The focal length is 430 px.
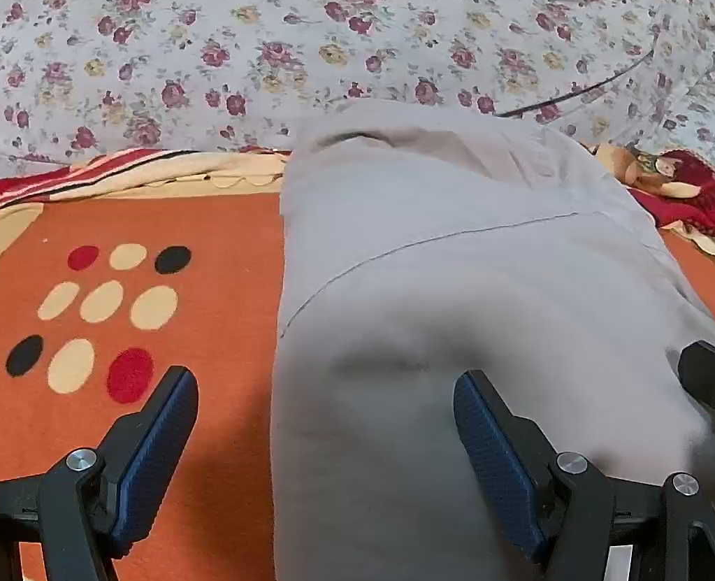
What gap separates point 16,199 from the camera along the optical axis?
341 millimetres

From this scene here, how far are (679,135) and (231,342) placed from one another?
58.2 cm

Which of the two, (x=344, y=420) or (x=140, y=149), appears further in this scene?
(x=140, y=149)

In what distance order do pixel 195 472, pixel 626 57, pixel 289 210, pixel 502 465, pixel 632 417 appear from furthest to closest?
pixel 626 57, pixel 289 210, pixel 195 472, pixel 632 417, pixel 502 465

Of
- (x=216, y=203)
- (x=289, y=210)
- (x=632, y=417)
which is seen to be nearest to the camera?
(x=632, y=417)

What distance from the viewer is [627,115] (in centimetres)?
44.1

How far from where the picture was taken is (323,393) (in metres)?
0.13

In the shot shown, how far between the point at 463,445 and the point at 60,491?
0.329 ft

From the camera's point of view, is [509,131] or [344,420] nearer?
[344,420]

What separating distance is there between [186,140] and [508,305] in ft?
1.22

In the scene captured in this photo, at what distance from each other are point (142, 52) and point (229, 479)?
419 mm

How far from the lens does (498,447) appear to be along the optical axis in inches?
3.57

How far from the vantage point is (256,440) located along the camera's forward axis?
0.585ft

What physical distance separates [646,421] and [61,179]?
506 millimetres

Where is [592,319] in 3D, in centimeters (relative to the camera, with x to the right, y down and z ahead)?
(8.6, 1.1, 14.1)

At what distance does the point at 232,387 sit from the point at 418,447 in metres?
0.11

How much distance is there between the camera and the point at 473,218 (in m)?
0.18

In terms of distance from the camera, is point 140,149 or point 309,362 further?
point 140,149

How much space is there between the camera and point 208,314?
23.7cm

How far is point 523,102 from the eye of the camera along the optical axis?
0.42 m

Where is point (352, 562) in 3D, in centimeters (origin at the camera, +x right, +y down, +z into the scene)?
(0.0, 7.1, 9.6)

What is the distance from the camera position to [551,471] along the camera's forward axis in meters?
0.08

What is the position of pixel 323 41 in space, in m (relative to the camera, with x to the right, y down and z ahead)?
(-0.030, -0.250, 0.381)
